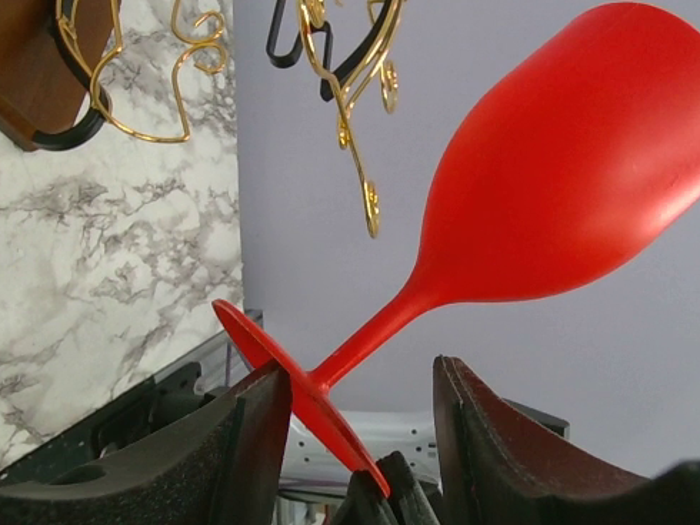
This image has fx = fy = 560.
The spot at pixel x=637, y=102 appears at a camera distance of 159 mm.
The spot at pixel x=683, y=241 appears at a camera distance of 729 mm.
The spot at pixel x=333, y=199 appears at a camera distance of 841 mm.
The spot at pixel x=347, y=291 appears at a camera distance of 862 mm.
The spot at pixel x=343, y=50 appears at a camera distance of 805 mm.
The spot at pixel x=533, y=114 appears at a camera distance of 168 mm.
